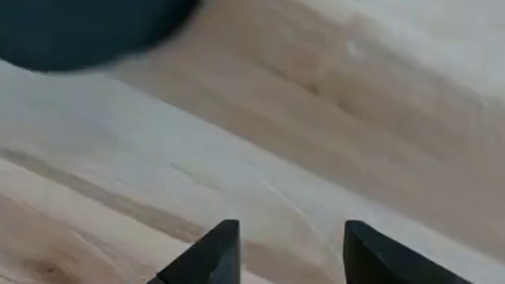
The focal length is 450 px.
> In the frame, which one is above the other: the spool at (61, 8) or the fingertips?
In the frame, the spool at (61, 8) is above the fingertips.
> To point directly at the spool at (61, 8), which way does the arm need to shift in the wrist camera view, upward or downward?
I'd say up.
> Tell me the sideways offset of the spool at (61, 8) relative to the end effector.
Roughly 2.1 inches to the left for the spool at (61, 8).
